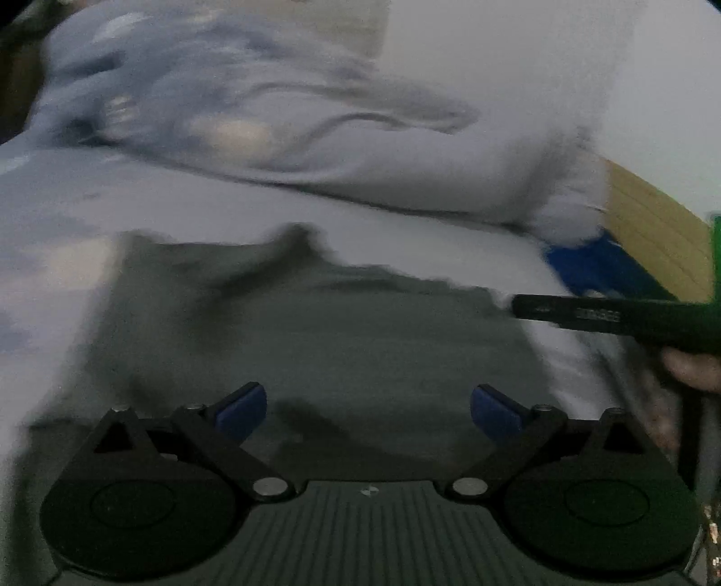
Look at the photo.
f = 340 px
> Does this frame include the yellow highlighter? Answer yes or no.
No
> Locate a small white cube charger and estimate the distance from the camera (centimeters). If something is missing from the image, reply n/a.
n/a
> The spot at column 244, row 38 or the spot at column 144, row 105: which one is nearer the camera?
spot at column 144, row 105
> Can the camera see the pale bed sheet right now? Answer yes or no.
Yes
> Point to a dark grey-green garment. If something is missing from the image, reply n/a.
column 325, row 325
